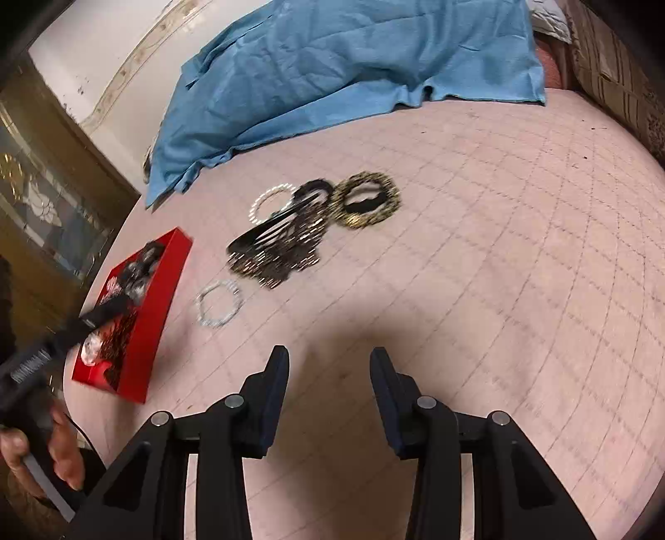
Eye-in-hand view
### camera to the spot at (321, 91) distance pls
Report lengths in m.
Depth: 0.365 m.

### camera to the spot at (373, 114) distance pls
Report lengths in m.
0.335 m from the camera.

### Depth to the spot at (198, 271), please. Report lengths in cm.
Depth: 28.0 cm.

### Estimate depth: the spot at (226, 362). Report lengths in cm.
Close to 18.9 cm.

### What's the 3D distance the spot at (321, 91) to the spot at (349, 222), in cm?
About 33.7 cm, straight-line.

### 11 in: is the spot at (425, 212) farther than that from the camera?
no

